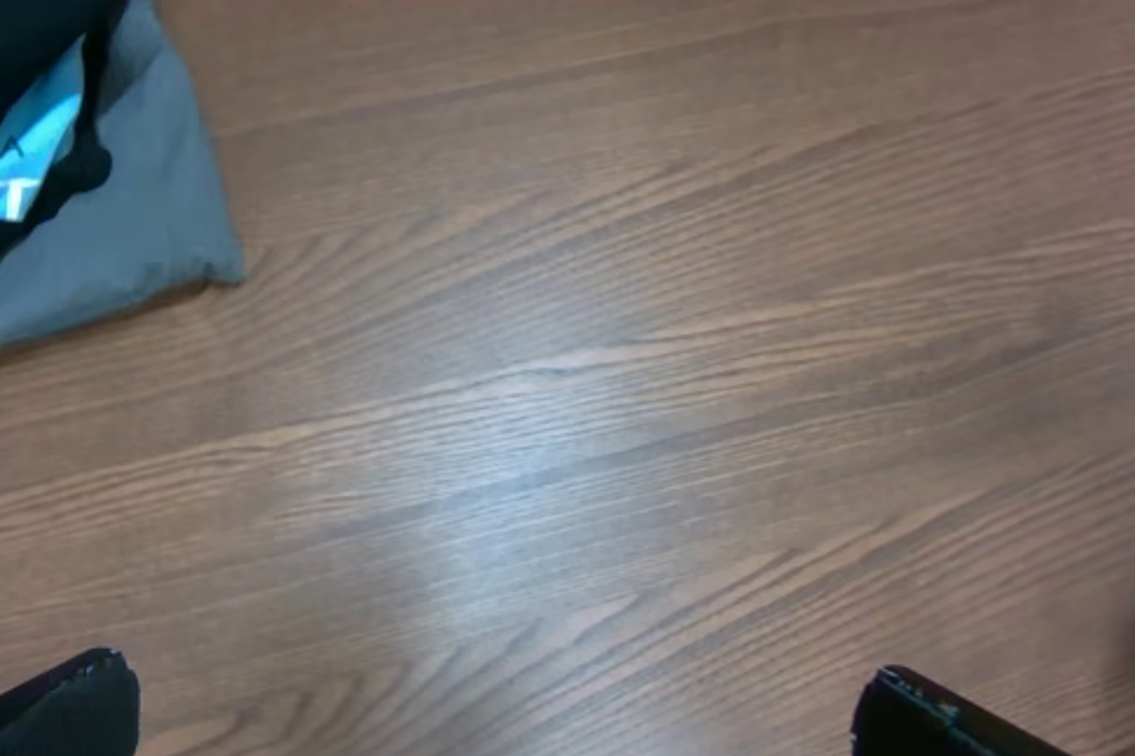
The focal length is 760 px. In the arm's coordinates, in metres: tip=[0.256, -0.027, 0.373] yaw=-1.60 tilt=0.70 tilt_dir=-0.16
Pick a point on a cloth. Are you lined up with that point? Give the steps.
Cloth: at (136, 237)
Where the gripper would land if lowered vertically: (427, 621)
Offset right in the picture ≈ -0.179 m
Offset up in the picture ≈ 0.218 m
Picture right, in the arm's axes = (cos(yaw), sin(yaw)) = (cos(-1.60), sin(-1.60)) = (-0.029, -1.000)
Picture up, in the arm's axes = (-sin(yaw), cos(yaw)) = (1.000, -0.029)
Move = offset right × picture right + offset up × picture up = -0.179 × (-0.029, -1.000) + 0.218 × (1.000, -0.029) = (0.223, 0.173) m
New position = tip + move = (0.256, -0.027) + (0.223, 0.173) = (0.479, 0.146) m
Distance to move = √(0.223² + 0.173²) = 0.282 m
Lined up (within 0.02 m)? 0.282 ≥ 0.02, so no
